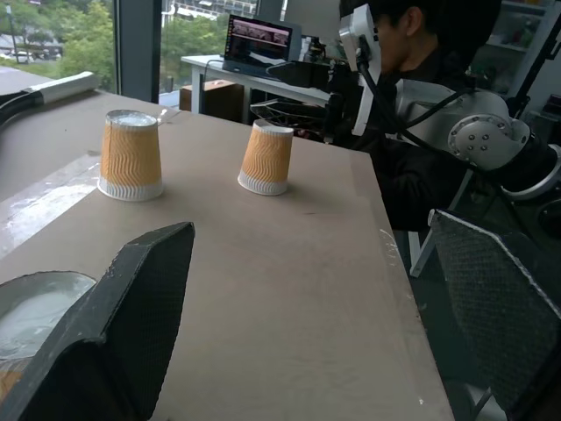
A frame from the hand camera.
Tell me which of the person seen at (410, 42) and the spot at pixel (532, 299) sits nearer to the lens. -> spot at pixel (532, 299)
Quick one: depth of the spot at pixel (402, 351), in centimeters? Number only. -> 27.6
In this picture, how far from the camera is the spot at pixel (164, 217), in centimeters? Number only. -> 37.0
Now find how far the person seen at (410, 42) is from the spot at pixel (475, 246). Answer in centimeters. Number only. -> 91.5
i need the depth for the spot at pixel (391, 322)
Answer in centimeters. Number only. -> 30.2
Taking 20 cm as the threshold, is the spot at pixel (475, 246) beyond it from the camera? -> nope
